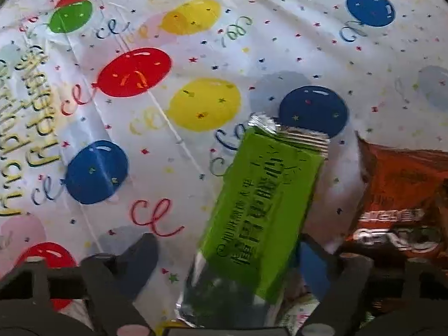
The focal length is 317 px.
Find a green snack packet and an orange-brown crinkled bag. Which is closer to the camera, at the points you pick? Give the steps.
Green snack packet: at (264, 203), depth ≈ 14.0 cm
Orange-brown crinkled bag: at (411, 203), depth ≈ 11.1 cm
Depths: 11.1 < 14.0
Closer: orange-brown crinkled bag
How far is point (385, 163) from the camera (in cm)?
12.8
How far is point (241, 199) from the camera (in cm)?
14.2
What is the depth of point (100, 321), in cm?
6.1
